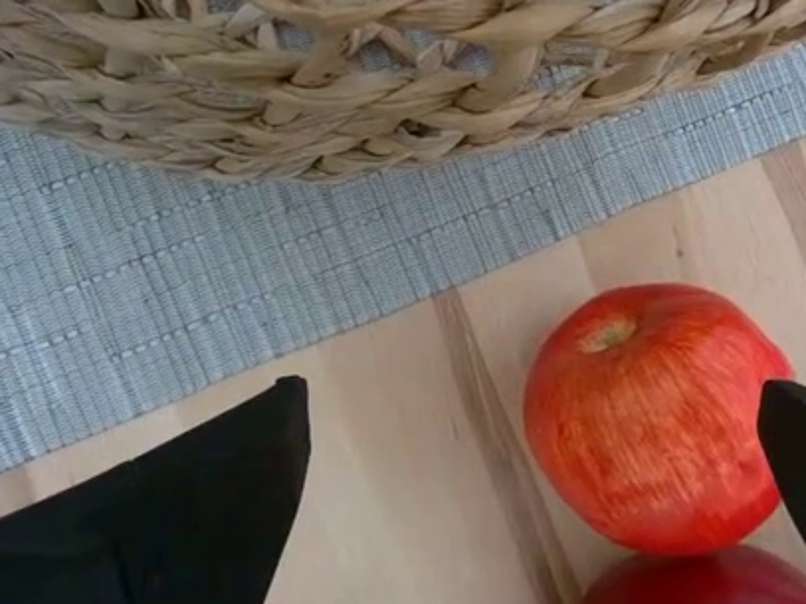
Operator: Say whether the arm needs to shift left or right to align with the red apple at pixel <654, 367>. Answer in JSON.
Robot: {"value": "right"}
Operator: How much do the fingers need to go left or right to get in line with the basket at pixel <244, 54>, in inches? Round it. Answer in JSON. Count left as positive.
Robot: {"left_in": 2}
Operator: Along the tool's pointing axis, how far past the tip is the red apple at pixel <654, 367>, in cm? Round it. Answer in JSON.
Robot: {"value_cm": 4}
